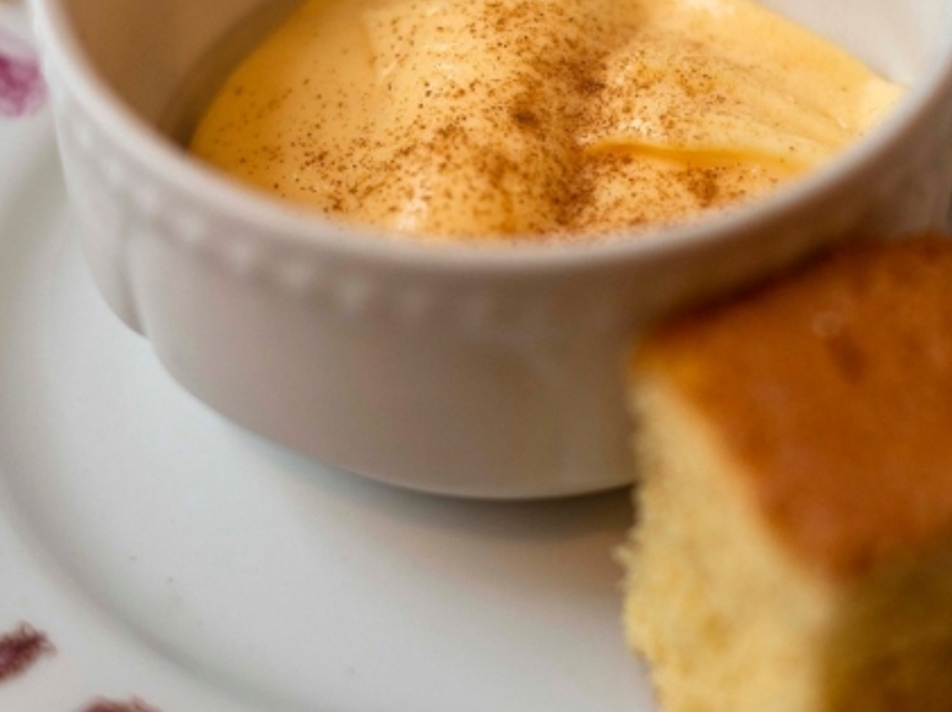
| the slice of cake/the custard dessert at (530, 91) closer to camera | The slice of cake. |
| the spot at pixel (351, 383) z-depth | 204 mm. |
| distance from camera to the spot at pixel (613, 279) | 190 mm. |
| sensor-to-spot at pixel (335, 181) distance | 237 mm. |
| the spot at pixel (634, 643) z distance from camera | 216 mm. |
